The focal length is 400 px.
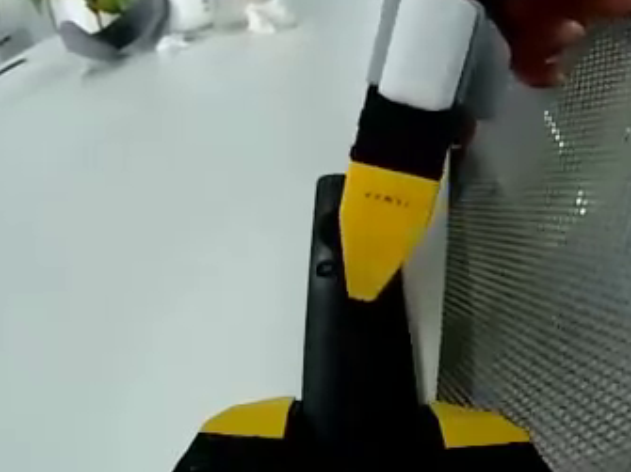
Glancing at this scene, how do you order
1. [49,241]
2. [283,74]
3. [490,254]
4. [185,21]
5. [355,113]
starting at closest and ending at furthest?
[490,254] < [49,241] < [355,113] < [283,74] < [185,21]

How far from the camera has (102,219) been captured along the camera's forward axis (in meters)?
0.218

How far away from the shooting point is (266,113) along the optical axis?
0.976 feet

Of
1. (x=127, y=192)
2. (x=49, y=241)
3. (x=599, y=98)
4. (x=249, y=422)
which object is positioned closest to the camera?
(x=249, y=422)

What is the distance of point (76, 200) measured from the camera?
0.774 ft

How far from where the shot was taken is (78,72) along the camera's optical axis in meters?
0.483

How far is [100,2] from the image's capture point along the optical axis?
475 mm

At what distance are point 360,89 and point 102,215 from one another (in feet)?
0.750

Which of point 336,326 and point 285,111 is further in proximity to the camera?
point 285,111

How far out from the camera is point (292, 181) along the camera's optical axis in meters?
0.228

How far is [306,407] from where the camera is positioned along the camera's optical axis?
0.119 m

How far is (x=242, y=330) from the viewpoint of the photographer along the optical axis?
0.516 feet

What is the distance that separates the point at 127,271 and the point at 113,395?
6.8 cm

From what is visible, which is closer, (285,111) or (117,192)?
(117,192)

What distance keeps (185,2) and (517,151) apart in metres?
0.541

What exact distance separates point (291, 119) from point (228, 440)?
242 mm

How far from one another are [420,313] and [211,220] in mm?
118

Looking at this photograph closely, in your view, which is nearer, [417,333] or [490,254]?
[417,333]

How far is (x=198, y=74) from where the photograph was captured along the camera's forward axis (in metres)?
0.387

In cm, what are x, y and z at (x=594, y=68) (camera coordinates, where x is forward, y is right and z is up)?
(13.7, 12.5, 7.5)

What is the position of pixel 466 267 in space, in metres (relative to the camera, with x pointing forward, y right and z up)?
(0.192, 0.076, -0.017)

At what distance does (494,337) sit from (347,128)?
17.5cm

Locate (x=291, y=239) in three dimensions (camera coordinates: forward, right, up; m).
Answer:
(0.193, -0.012, -0.002)
